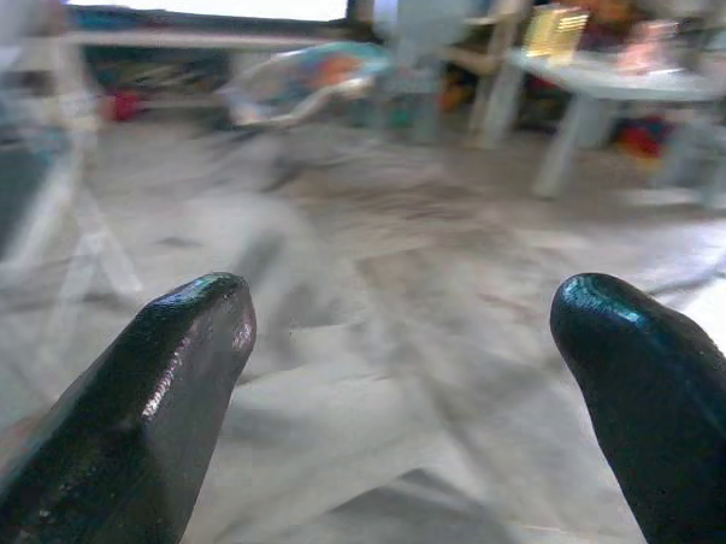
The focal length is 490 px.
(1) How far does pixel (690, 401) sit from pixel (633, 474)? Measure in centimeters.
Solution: Around 1.5 cm.
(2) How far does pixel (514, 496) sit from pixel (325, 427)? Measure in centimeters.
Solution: Around 37.9 cm.
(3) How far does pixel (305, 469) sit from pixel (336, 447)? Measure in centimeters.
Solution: Around 7.4 cm.
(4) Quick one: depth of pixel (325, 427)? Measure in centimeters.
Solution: Around 97.0 cm.
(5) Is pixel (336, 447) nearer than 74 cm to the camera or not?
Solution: No.
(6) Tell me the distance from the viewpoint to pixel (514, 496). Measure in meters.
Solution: Around 0.909 m.
